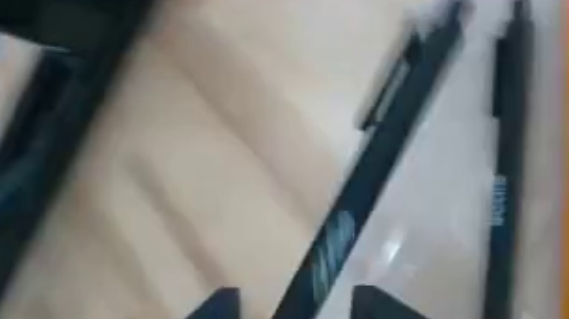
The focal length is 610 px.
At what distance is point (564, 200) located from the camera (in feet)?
0.70

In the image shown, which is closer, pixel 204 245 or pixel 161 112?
pixel 204 245

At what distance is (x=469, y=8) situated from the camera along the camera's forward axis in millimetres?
246

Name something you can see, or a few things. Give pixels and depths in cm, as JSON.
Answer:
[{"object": "black pen", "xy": [500, 163], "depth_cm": 22.7}]

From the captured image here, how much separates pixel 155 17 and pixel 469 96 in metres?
0.21

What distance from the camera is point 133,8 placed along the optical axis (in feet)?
1.22

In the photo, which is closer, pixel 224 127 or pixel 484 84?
pixel 484 84

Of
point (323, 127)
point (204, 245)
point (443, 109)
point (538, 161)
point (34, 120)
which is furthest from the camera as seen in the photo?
point (34, 120)

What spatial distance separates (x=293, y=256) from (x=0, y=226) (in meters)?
0.23

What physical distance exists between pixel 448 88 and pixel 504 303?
8.5cm

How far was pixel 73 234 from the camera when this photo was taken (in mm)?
395

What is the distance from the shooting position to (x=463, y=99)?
0.24m

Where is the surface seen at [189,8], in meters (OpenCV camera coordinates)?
(-0.055, -0.086, 0.355)

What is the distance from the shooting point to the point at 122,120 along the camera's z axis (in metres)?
0.38

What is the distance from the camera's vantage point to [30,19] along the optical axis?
1.100ft

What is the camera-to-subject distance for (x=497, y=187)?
0.23 meters

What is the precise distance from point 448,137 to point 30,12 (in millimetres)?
232

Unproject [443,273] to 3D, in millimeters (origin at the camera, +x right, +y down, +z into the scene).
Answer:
(61, 44, 235)
